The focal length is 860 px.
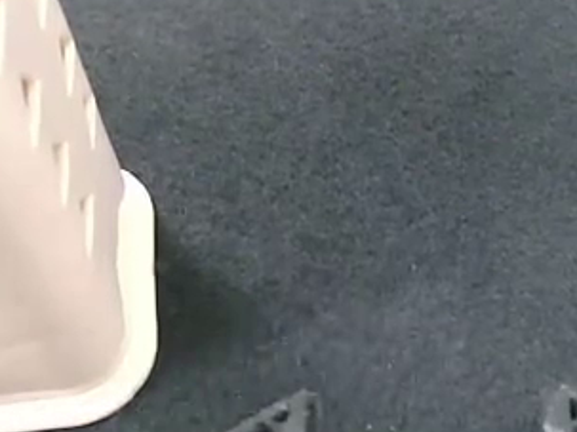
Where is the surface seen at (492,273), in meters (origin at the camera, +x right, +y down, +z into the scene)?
(0.046, 0.013, 0.193)

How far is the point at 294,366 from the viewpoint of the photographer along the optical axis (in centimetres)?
18.5

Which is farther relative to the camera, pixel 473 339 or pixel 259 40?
pixel 259 40

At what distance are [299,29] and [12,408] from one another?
12.3 cm

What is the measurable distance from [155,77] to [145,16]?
2.3cm

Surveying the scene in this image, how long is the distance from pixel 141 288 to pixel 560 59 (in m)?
0.123

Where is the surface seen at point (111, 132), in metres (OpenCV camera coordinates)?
(-0.044, -0.021, 0.224)

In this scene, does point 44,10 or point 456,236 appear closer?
point 44,10

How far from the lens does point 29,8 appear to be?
144mm

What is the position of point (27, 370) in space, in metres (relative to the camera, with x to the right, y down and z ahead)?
(-0.049, 0.029, 0.167)

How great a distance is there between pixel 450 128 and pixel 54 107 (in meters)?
0.103

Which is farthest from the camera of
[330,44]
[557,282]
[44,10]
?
[330,44]

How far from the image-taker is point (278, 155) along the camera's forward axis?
216 millimetres

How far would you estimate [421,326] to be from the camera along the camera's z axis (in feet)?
0.614

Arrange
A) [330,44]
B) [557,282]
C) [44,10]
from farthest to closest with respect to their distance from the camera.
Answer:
[330,44] > [557,282] > [44,10]

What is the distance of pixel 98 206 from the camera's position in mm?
172

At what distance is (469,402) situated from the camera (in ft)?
0.580

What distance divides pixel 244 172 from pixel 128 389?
6.1cm

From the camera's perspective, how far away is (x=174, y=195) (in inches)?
8.36

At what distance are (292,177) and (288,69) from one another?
3.5cm

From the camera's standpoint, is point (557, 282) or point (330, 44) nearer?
point (557, 282)

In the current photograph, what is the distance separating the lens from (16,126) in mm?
130

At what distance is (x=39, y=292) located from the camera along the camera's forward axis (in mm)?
149
